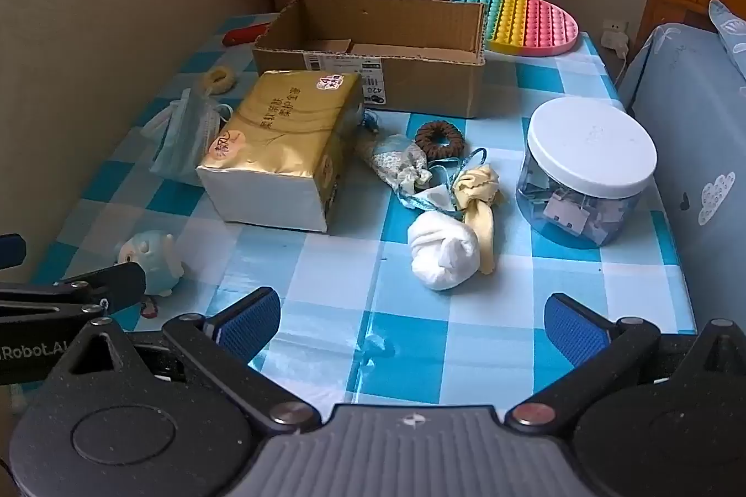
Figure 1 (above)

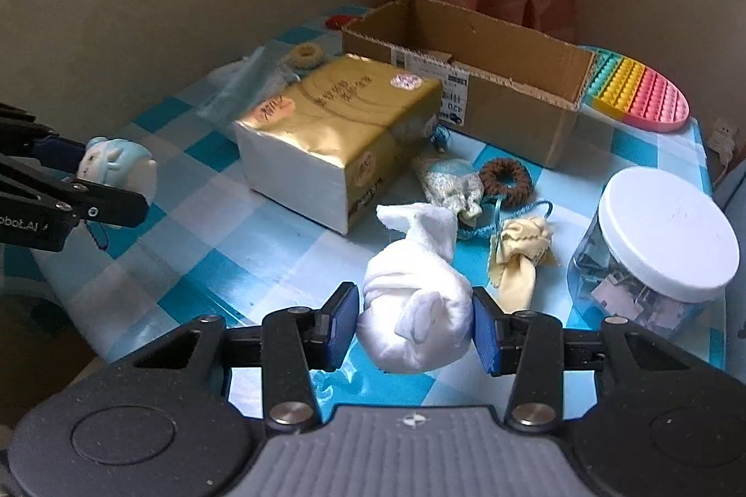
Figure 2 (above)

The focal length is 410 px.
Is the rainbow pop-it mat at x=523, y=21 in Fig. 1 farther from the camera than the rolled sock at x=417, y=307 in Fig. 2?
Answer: yes
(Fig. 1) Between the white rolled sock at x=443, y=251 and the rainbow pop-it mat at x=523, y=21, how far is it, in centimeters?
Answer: 43.1 centimetres
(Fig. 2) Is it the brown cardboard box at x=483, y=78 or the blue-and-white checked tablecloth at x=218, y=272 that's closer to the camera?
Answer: the blue-and-white checked tablecloth
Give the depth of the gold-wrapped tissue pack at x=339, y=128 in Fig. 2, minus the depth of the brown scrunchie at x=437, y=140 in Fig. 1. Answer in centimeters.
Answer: -11.7 centimetres
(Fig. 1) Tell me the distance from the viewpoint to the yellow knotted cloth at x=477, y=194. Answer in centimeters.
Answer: 29.2 centimetres
